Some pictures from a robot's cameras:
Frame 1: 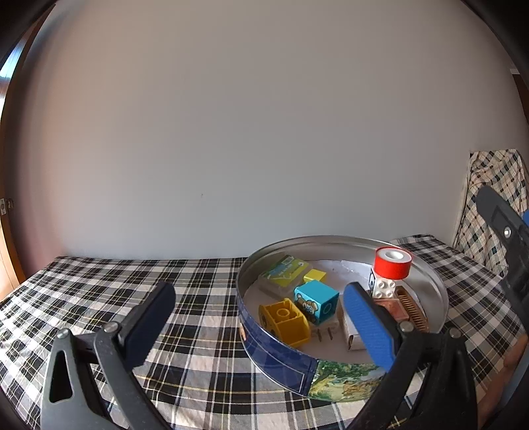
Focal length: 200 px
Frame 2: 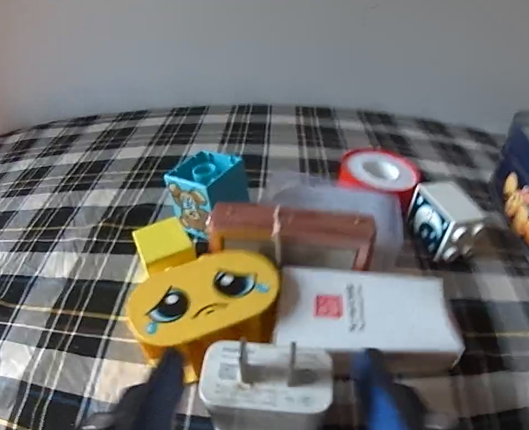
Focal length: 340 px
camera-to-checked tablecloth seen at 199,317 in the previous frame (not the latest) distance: 24 centimetres
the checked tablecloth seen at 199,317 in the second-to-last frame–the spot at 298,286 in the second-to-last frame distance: 14 centimetres
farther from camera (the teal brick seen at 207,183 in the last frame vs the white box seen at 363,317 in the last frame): the teal brick
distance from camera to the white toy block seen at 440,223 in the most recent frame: 18 centimetres
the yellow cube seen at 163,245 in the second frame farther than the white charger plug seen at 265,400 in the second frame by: 7 centimetres
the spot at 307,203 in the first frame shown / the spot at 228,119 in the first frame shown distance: 23 centimetres
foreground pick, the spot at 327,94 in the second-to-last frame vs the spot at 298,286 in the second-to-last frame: the spot at 298,286 in the second-to-last frame
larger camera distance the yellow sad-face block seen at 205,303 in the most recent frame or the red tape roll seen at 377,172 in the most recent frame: the red tape roll
